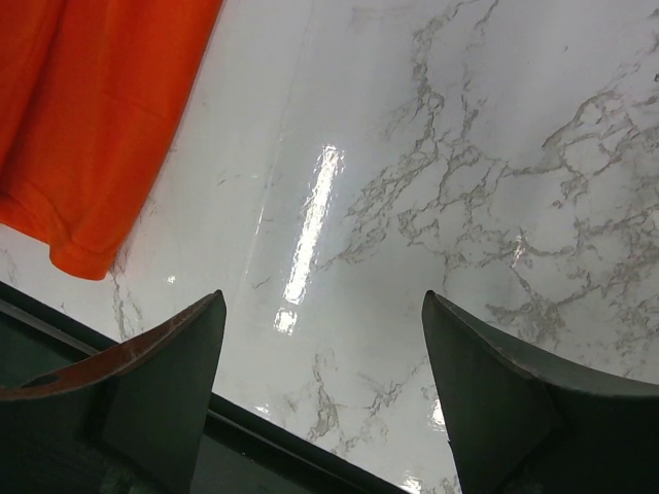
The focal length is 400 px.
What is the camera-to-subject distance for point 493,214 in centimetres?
18.6

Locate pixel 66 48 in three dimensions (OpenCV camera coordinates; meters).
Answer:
(-0.159, -0.122, 0.243)

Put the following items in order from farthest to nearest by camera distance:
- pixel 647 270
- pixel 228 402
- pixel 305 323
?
pixel 228 402 > pixel 305 323 > pixel 647 270

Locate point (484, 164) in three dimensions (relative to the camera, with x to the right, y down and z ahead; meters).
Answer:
(0.072, -0.039, 0.184)

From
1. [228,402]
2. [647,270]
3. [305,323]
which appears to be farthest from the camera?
[228,402]

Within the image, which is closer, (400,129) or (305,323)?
(400,129)

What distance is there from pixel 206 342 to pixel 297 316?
101 millimetres

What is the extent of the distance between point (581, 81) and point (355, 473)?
0.226m

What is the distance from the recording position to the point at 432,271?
7.78 inches

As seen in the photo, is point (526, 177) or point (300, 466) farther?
point (300, 466)

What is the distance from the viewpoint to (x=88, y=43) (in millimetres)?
237

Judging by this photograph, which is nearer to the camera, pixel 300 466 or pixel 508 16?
pixel 508 16

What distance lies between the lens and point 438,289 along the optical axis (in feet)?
0.650

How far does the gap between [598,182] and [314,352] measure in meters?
0.159

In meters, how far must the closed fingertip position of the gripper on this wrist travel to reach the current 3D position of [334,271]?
0.065

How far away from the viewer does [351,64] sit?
0.197 meters

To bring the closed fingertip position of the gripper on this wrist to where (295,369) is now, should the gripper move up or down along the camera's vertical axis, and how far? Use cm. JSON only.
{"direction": "down", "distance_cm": 4.9}

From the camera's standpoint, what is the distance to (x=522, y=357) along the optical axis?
86 millimetres

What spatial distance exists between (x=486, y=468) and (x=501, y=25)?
0.175 meters

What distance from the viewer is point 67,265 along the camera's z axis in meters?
0.232

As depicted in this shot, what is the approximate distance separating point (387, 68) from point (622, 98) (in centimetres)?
10.0

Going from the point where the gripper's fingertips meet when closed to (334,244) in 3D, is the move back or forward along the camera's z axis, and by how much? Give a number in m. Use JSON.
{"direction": "forward", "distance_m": 0.063}

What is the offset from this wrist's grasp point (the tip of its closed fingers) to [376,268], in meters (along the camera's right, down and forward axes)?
(0.027, -0.010, 0.057)

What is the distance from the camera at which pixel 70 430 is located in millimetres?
60

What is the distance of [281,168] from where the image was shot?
0.215 meters

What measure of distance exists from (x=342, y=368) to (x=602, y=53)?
7.44 inches

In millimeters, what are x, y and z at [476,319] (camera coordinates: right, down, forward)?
(42, 20, 114)
